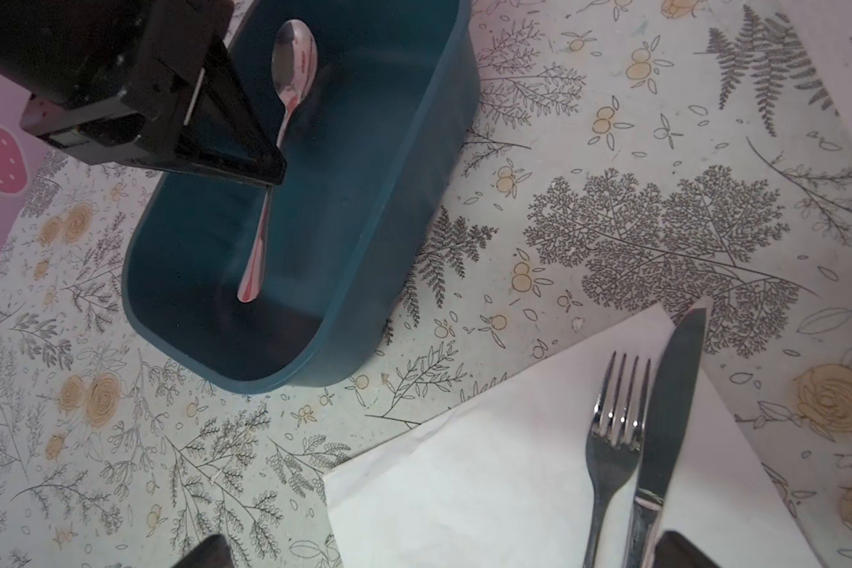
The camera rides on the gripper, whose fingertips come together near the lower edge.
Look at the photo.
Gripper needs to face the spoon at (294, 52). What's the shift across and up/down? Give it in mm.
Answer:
left: 87 / up: 104
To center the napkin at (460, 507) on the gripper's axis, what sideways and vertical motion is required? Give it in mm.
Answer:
right: 10 / down: 89
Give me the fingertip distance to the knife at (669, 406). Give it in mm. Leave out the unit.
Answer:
144
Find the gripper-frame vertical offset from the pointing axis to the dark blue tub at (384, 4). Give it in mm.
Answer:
up: 130
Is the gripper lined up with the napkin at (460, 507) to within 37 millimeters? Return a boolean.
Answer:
false
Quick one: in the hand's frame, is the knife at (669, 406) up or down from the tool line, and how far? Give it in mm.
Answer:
down: 34
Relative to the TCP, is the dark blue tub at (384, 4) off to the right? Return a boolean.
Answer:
false
